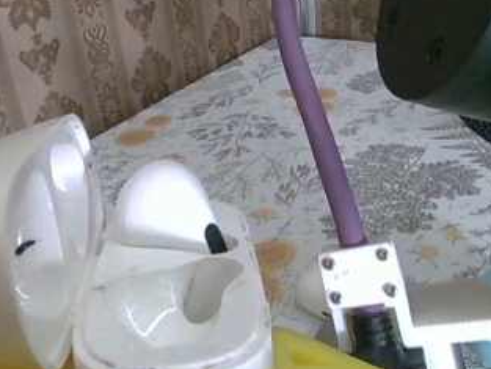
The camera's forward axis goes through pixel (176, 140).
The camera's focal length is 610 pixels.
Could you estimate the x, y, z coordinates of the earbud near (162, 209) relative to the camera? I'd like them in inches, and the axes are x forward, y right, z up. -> (3.1, -0.1, -0.4)
